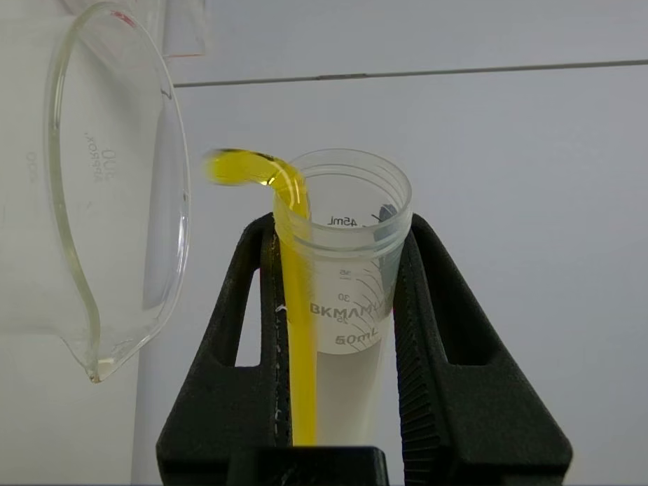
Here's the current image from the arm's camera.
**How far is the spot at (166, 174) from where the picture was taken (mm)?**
407 millimetres.

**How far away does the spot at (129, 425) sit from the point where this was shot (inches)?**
13.0 inches.

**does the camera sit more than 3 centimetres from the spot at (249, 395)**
Yep.

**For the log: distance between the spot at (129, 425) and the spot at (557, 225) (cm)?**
37.7 centimetres.

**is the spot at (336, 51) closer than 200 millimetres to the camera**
Nope.

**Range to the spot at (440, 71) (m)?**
0.425 metres.

